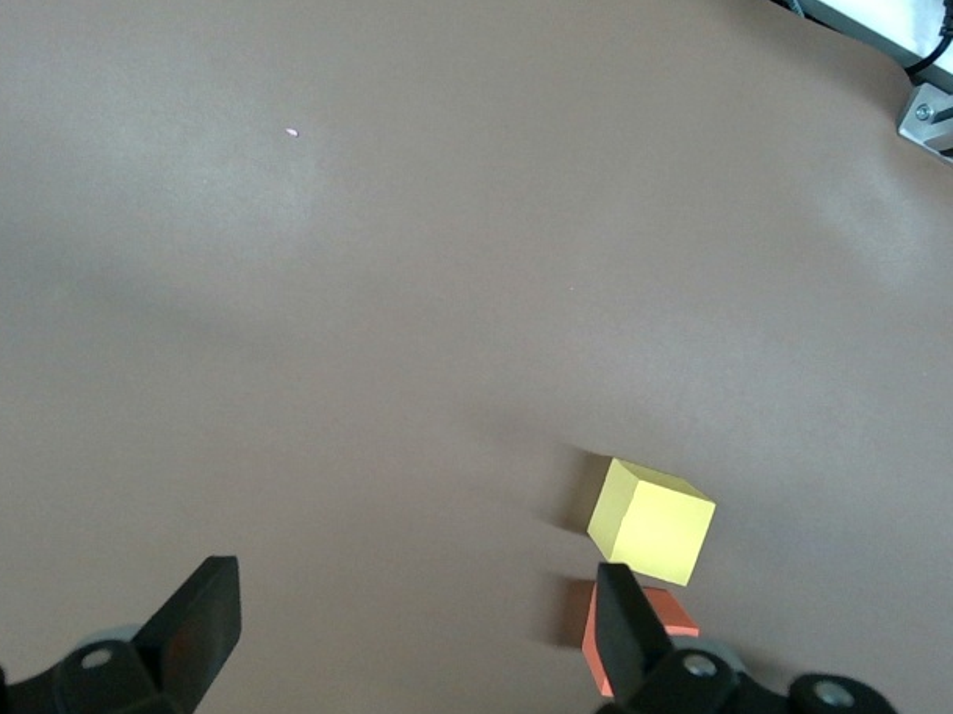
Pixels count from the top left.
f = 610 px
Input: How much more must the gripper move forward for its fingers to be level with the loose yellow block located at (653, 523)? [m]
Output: 0.251 m
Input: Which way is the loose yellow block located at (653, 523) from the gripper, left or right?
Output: Right
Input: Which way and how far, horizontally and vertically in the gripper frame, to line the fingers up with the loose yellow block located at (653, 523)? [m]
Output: Right by 0.146 m; down by 0.071 m
